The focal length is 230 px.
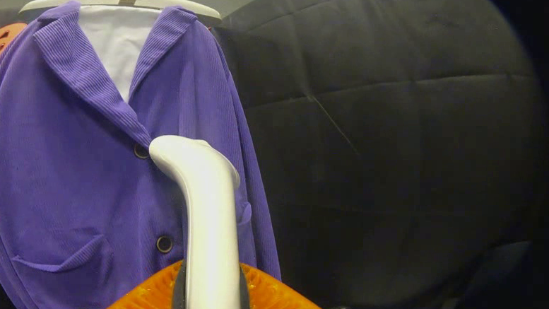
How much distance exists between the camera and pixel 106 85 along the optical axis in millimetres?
186

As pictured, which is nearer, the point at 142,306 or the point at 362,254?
the point at 142,306

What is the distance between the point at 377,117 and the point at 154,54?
0.53m

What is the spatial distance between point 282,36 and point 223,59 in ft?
1.79

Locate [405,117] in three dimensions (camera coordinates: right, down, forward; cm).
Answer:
(34.4, -10.6, 51.8)

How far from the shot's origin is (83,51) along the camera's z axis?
0.568 feet

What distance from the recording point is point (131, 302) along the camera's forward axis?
6.7cm

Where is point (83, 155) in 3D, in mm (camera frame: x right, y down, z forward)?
(-188, 0, 173)

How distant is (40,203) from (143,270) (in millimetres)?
134

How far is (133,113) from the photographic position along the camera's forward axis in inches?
7.95

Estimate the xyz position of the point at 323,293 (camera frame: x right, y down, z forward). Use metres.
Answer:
(0.200, 0.510, 0.631)

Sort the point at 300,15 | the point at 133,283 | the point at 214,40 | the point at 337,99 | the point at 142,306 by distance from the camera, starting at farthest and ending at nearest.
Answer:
the point at 300,15 → the point at 337,99 → the point at 214,40 → the point at 133,283 → the point at 142,306

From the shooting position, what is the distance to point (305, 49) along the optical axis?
690 millimetres

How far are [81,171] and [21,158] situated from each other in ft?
0.24

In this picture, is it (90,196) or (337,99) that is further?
(337,99)

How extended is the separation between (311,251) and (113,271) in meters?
0.61

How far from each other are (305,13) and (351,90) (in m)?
0.39

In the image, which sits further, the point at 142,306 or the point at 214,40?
the point at 214,40

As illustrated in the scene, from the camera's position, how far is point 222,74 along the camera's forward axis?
311 mm

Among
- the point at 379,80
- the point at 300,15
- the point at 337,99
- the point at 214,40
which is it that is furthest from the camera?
the point at 300,15

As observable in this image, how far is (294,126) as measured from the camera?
0.71 m

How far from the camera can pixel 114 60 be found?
0.21 meters

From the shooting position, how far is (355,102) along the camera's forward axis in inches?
23.55
